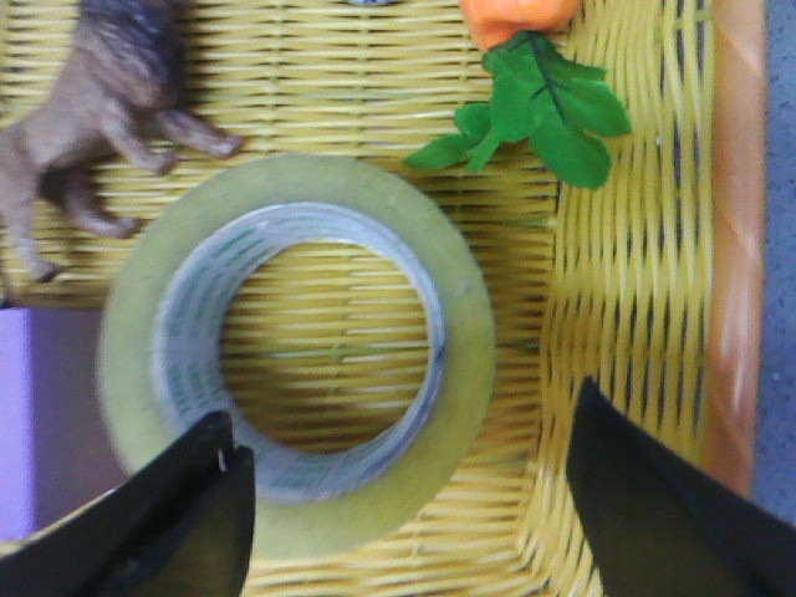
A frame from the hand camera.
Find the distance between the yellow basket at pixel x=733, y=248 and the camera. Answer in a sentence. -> The distance between the camera and the yellow basket comes out to 16.3 centimeters.
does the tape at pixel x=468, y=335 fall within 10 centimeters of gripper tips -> yes
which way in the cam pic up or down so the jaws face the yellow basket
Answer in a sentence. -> In the camera picture, the jaws need to travel toward the yellow basket by going up.
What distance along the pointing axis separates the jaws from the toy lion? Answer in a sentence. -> The along-axis distance from the fingertips to the toy lion works out to 12.2 centimeters.
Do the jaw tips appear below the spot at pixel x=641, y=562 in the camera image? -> No.
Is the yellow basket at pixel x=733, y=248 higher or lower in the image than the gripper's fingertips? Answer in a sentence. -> In the image, the yellow basket at pixel x=733, y=248 appears higher than the gripper's fingertips.
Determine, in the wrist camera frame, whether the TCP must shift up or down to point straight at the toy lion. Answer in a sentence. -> Judging by the wrist camera, the tool tip reaches alignment with the toy lion by moving up.
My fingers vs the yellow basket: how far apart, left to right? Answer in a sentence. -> In the left-right direction, the yellow basket is displaced from the claw by 8.6 centimeters right.
